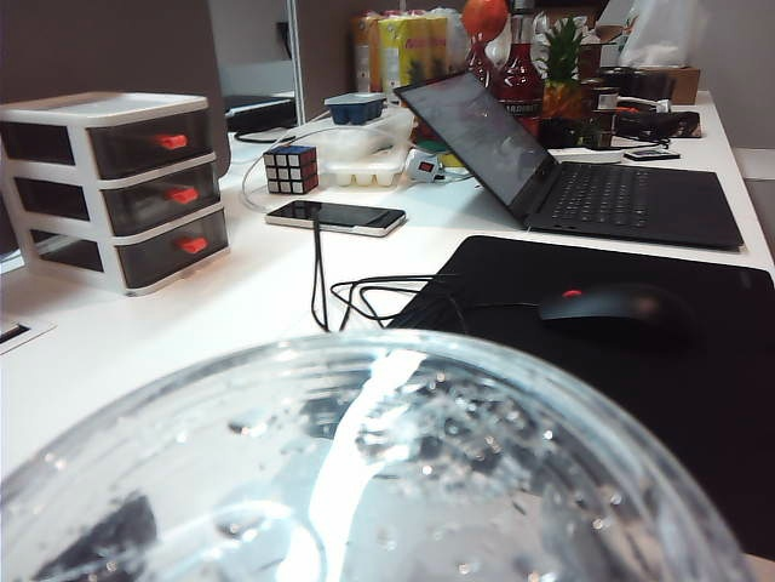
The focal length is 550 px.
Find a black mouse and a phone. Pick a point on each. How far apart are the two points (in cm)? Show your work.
Black mouse: at (638, 314), depth ≈ 39.2 cm
Phone: at (369, 221), depth ≈ 65.5 cm
Offset across the image ≈ 22.8 cm
Depth offset = 65.5 − 39.2 = 26.3 cm
Straight-line distance = √(offset across the image² + depth offset²) = √(22.8² + 26.3²) = 34.8 cm
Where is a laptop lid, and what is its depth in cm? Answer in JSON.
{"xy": [497, 148], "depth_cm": 73.0}
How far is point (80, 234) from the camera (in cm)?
49.8
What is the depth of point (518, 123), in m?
0.878
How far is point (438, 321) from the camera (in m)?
0.435
